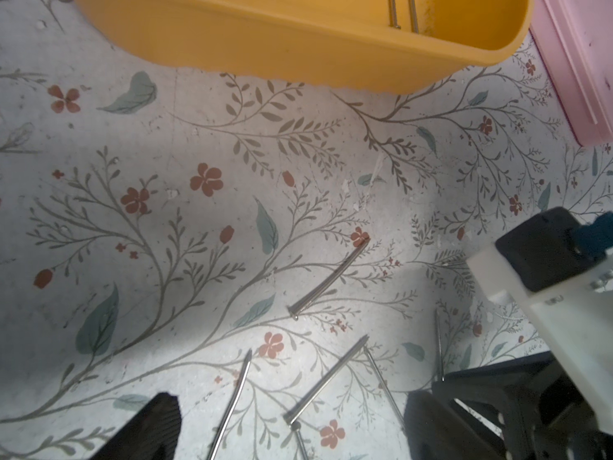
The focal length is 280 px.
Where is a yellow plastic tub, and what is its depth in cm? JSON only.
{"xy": [315, 42], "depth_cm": 12.3}
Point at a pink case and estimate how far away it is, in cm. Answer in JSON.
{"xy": [577, 28], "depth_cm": 24.3}
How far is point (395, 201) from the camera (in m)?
0.200
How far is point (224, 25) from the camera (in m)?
0.108
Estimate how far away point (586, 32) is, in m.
0.248
